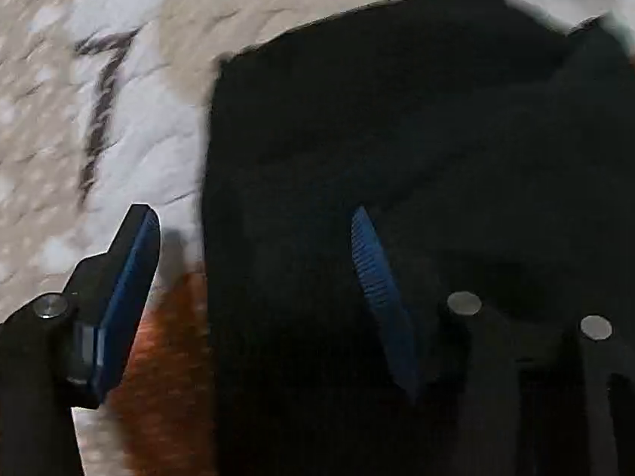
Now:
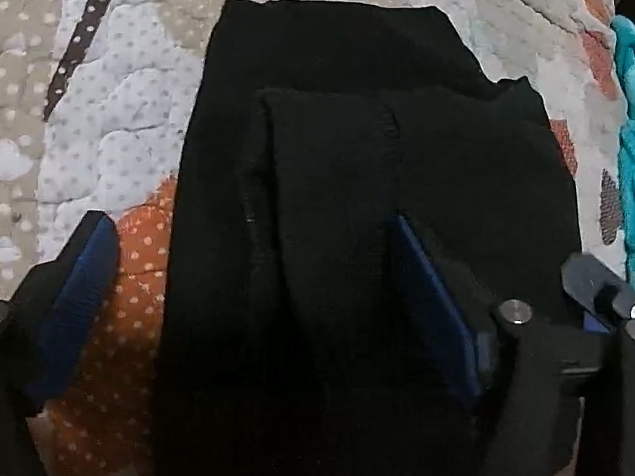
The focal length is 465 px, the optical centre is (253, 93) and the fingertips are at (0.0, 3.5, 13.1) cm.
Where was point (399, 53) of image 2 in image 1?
[423, 49]
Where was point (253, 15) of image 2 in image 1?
[244, 70]
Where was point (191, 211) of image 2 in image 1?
[220, 279]
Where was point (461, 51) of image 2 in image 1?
[509, 15]
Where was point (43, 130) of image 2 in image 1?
[83, 220]
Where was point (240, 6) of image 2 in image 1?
[230, 63]
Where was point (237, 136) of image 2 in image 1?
[239, 208]
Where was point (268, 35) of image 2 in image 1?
[264, 86]
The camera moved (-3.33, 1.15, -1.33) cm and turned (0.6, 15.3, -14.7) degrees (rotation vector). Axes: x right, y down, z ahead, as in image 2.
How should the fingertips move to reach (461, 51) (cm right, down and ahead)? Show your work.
In image 1: (509, 15)
Lens distortion: too large to triangulate
Depth by eye: about 19.6 cm
Right of the camera: about 9.5 cm
Down from the camera: about -1.9 cm
From the fingertips = (right, down, depth) - fingertips = (9.5, -1.9, 19.6) - (0.0, 3.5, 13.1) = (9.5, -5.4, 6.5) cm
Between the fingers? no
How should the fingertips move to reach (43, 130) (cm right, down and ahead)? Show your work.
In image 1: (83, 220)
Lens distortion: significant, but it mostly cancels in the depth
Without the rotation = (83, 220) rotated by (-0.6, -15.3, 14.7) degrees = (-111, 173)
Parallax in x = -111 - 43 = -154 px
Pixels from centre = -111 - 253 = -364 px
Depth = (focal length * move right - pixels from centre * move ahead) / parallax = (465 * (-3.33) - (-364) * (-1.33)) / (-154) = (-1548.45 - 484.12) / (-154) = -2032.57 / (-154) = 13.2 cm
Right of the camera: about -6.5 cm
Down from the camera: about 1.1 cm
From the fingertips = (right, down, depth) - fingertips = (-6.5, 1.1, 13.2) - (0.0, 3.5, 13.1) = (-6.5, -2.4, 0.1) cm
Between the fingers? no
